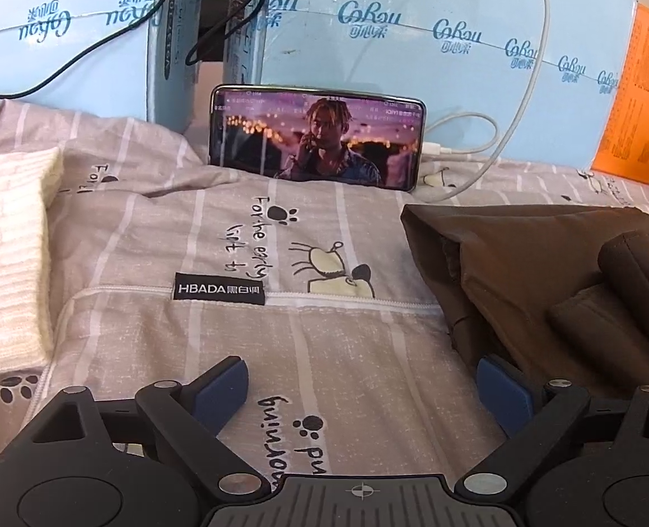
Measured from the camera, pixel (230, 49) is 0.35m away.
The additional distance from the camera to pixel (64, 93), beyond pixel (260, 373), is 0.10m.
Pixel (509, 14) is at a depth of 0.31m.
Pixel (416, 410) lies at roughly 0.15m from the camera.
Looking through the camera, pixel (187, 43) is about 0.36m away.
